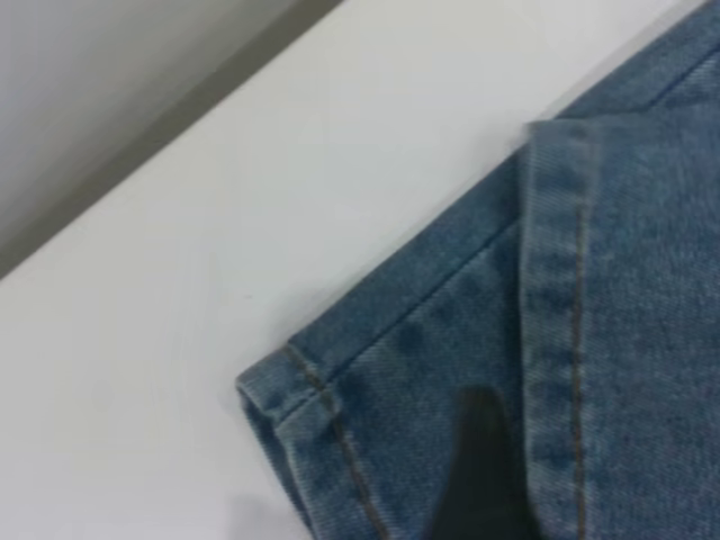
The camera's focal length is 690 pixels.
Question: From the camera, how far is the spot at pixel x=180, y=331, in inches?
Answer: 8.6 in from the camera.

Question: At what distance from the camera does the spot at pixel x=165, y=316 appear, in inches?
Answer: Close to 8.6 in.

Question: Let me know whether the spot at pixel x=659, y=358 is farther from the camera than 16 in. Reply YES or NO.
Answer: NO.

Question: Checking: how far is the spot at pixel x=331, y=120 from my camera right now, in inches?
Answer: Roughly 9.0 in from the viewpoint.

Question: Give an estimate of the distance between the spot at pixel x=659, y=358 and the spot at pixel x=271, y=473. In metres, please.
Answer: 0.117 m or so.

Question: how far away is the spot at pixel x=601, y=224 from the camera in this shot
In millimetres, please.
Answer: I'd say 206 mm.

